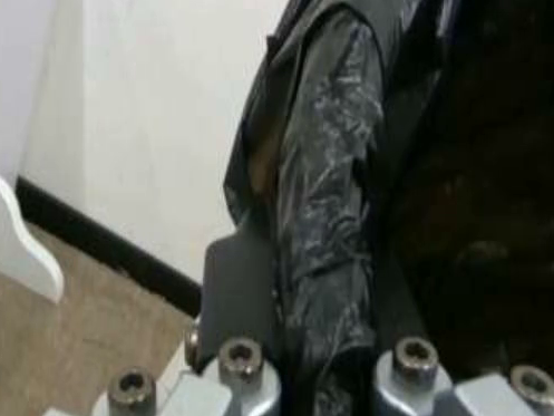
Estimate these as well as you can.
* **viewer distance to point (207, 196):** 851 mm
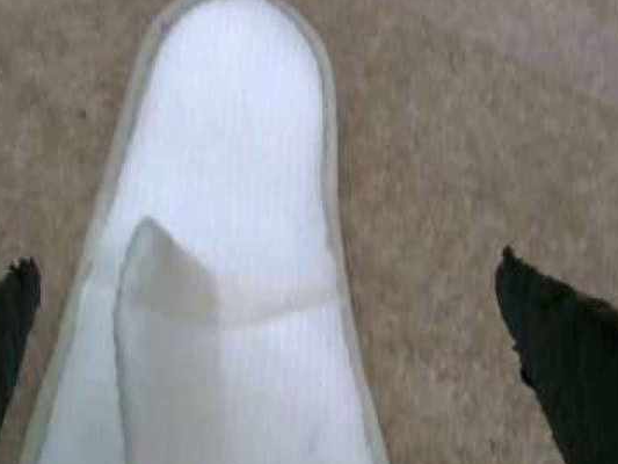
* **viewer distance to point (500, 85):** 290 mm
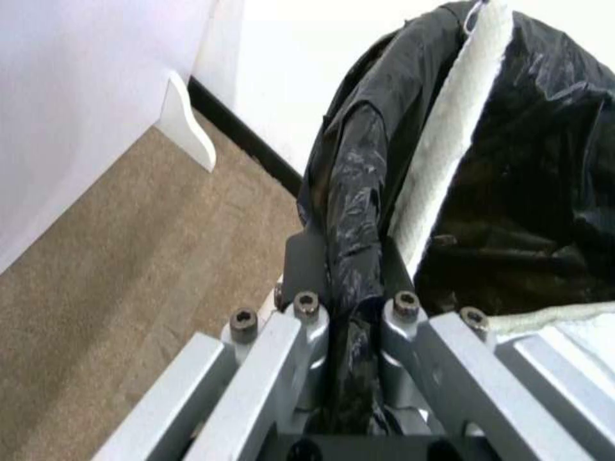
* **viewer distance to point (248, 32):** 634 mm
